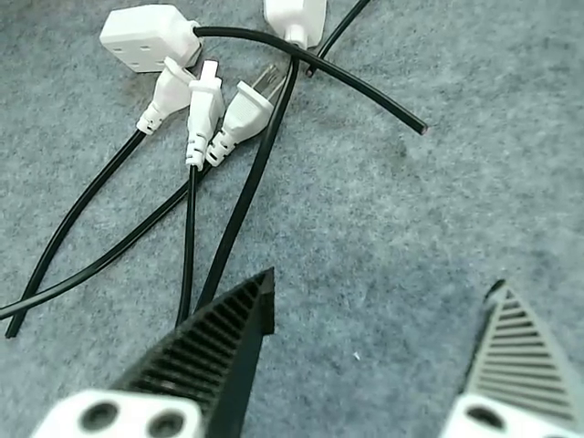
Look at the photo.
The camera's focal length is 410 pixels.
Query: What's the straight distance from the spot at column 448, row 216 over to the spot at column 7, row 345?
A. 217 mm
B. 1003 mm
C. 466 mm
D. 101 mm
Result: A.
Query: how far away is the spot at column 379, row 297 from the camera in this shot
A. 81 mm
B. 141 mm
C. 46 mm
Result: B.
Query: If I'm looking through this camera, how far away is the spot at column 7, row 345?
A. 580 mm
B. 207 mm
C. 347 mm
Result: B.
